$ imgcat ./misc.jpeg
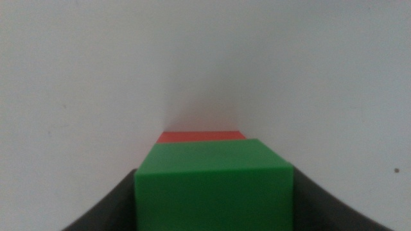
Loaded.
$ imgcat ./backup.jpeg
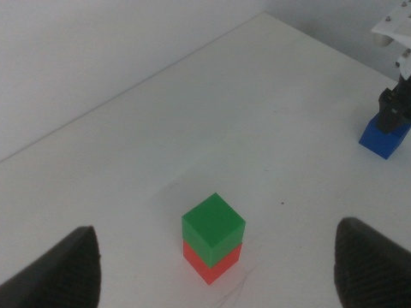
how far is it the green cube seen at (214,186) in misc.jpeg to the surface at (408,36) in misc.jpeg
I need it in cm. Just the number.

17.9

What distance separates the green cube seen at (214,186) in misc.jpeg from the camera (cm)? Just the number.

10.0

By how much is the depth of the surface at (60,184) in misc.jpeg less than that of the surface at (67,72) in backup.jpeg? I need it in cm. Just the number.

42.3

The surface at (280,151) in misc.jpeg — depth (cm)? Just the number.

19.1

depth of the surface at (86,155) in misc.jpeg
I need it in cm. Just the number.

17.9

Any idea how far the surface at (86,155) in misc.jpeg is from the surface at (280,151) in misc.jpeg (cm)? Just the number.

12.3

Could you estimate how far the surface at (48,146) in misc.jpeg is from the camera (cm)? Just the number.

17.7

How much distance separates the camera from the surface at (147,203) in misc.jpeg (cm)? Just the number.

9.6

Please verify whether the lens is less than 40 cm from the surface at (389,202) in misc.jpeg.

Yep

